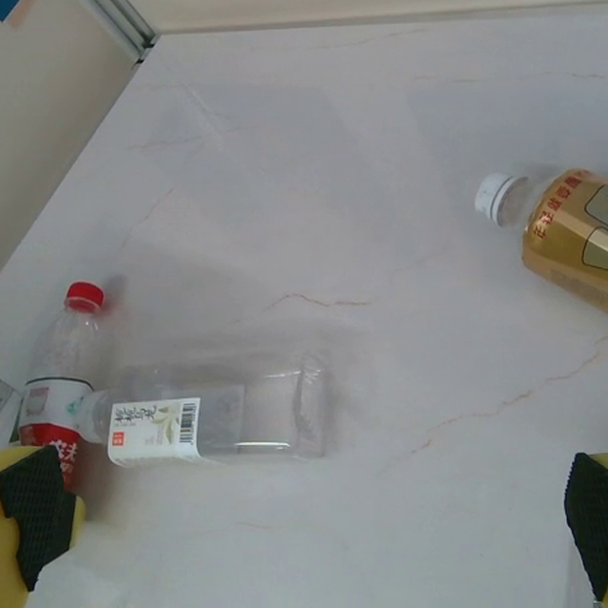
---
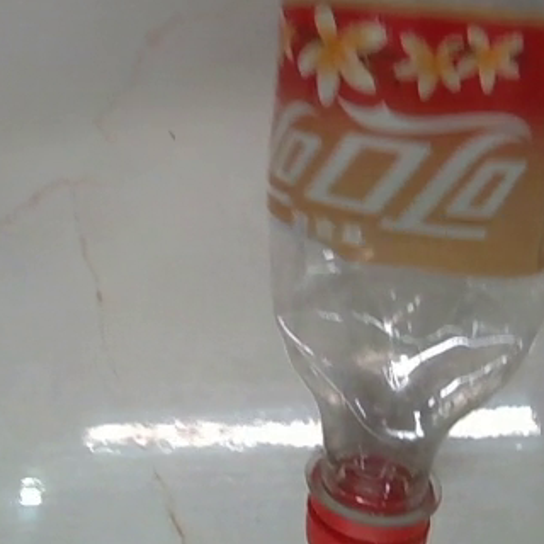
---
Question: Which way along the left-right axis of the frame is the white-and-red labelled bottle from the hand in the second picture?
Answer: right

